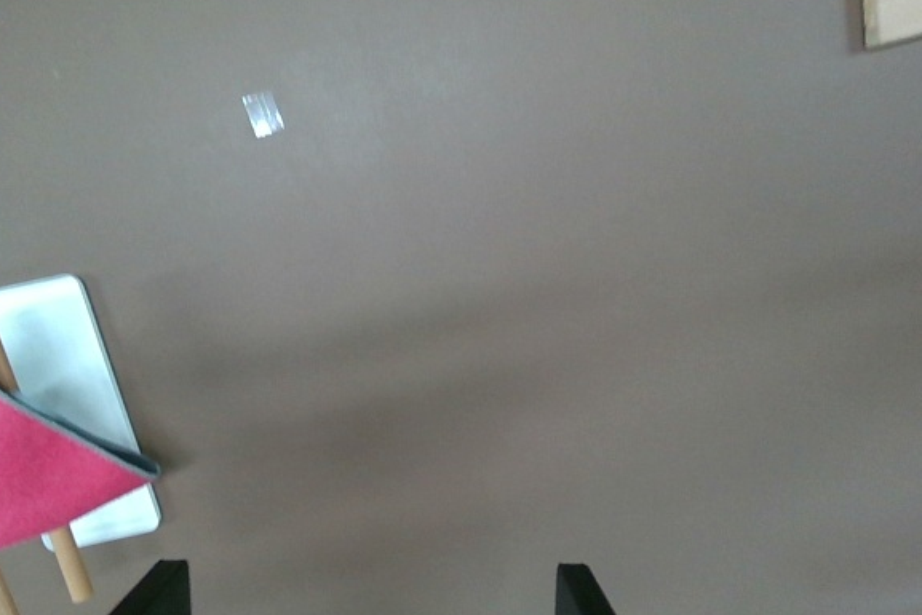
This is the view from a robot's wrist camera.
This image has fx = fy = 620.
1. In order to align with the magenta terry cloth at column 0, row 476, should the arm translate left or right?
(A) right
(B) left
(B) left
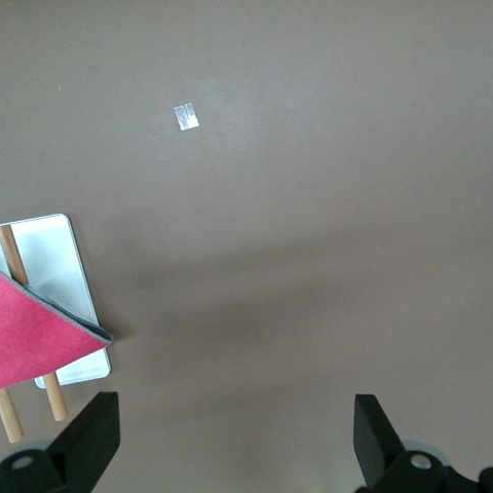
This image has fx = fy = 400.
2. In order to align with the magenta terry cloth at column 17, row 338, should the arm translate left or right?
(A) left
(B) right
(A) left
